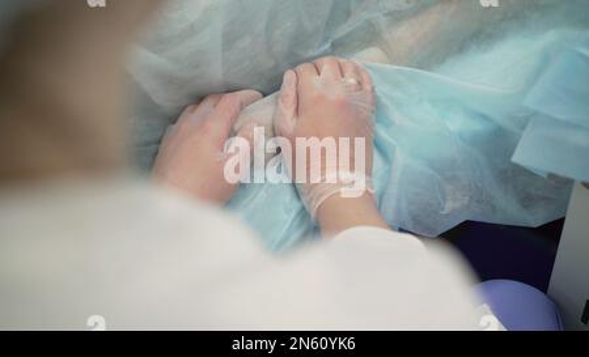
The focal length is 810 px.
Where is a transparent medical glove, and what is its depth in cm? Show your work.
Location: (327, 130)
Edges: (314, 215), (325, 58)
Size in pixels = sqrt((325 - 314)**2 + (215 - 58)**2) = 157 px
Physical size ~ 16.0 cm
Distance from the camera = focal length * physical size / size in pixels = 810 * 16.0 / 157 = 82.5 cm
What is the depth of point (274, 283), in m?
0.73
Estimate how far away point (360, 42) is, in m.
0.84
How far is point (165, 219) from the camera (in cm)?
74.7
